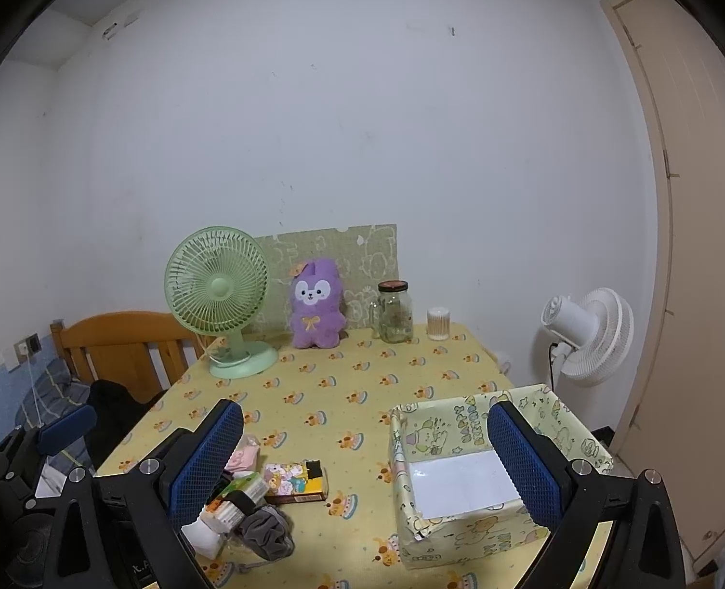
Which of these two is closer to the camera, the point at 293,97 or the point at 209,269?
the point at 209,269

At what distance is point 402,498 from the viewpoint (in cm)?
18.3

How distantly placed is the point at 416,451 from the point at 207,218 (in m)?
0.77

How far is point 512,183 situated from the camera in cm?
72.1

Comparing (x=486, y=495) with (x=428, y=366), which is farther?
(x=428, y=366)

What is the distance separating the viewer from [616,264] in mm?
761

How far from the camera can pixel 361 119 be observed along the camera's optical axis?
0.68 m

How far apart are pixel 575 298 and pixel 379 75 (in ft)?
2.96

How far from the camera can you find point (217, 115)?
664 millimetres

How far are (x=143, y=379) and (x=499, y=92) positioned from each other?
149.5cm

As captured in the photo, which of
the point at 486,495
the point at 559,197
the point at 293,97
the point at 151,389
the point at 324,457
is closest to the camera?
the point at 486,495

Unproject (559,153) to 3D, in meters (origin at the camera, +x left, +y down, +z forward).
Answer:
(-0.597, -0.448, 0.689)

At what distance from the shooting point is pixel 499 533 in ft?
0.54

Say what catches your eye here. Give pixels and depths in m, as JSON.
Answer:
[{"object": "open gift-wrapped box", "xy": [464, 480], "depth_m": 0.275}, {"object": "white floor fan", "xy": [589, 335], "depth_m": 0.611}]

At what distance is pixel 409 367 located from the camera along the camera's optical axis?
0.58 metres

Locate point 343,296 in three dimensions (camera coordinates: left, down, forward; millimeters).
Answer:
(52, 5, 796)

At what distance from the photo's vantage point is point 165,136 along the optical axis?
66.6 cm

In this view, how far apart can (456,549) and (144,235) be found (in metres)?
1.03
